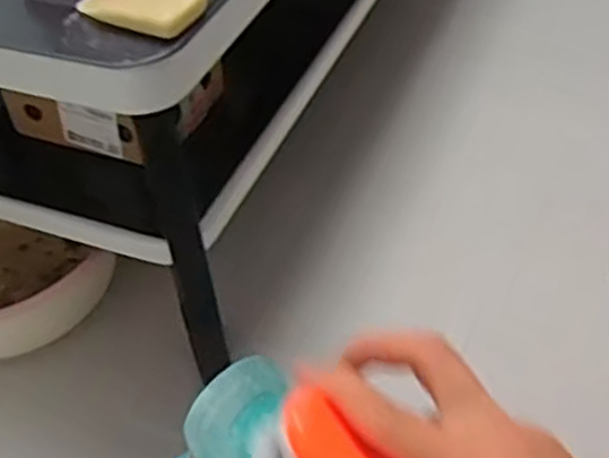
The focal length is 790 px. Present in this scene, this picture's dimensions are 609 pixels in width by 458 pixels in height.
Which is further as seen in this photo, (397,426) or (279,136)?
(279,136)

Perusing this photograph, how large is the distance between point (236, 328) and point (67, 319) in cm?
26.1

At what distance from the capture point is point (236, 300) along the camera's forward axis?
109.4 centimetres

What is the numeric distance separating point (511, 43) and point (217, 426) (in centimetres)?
108.6

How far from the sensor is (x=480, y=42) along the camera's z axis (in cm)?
137.1

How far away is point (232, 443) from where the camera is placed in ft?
1.030

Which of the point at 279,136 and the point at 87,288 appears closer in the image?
the point at 87,288

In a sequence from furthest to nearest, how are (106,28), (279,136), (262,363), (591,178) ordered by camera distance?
(279,136) > (591,178) > (106,28) > (262,363)

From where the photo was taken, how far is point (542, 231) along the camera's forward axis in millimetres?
1182

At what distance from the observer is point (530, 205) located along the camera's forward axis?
1.197 metres

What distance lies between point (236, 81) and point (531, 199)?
0.498 meters

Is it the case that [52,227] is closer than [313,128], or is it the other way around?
[52,227]

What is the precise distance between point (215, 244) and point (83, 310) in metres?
0.276

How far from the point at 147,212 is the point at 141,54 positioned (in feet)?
1.352

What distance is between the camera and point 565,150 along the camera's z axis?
46.71 inches

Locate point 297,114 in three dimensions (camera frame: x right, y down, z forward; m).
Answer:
(-0.012, -0.189, 1.322)

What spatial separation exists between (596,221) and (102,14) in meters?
0.837

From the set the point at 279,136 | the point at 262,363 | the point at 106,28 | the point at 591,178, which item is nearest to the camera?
the point at 262,363

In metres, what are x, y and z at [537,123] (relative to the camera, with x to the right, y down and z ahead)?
(0.347, -0.157, 1.209)

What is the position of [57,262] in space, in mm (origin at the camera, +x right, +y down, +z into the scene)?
(-316, 43, 1001)

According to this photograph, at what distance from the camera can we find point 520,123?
1225 mm

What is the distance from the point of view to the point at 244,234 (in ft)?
3.784

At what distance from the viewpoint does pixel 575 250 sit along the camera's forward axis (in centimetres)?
116.8
